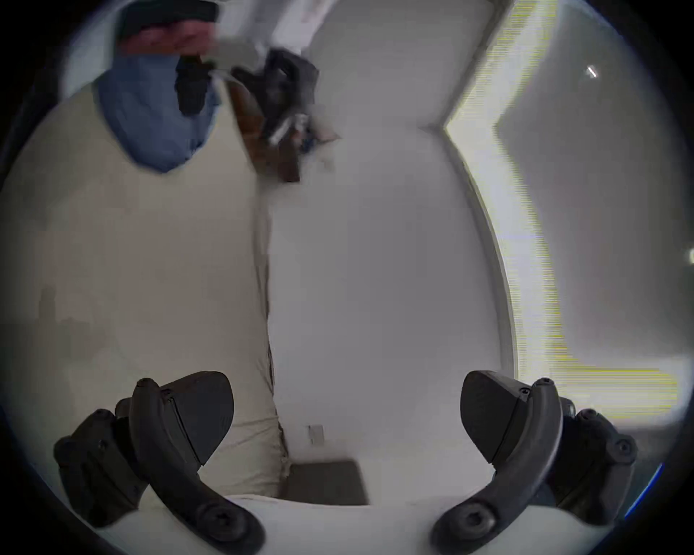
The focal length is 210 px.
(1) The surface at (404, 187): more than 370 centimetres from the lens or not?
Solution: no
(2) What is the distance between the camera and the surface at (435, 196)? Round it. Spell it out.
Solution: one hundred seventy-one centimetres
(3) What is the depth value of the surface at (326, 367)? Round it. Spell it out.
Solution: one hundred twenty-nine centimetres
(4) please estimate depth for the surface at (454, 444)
Round it. Spell it out.
Solution: one hundred seven centimetres
(5) Tell me the distance from the camera to the surface at (448, 252). Round it. Spell it out.
Solution: one hundred fifty-eight centimetres
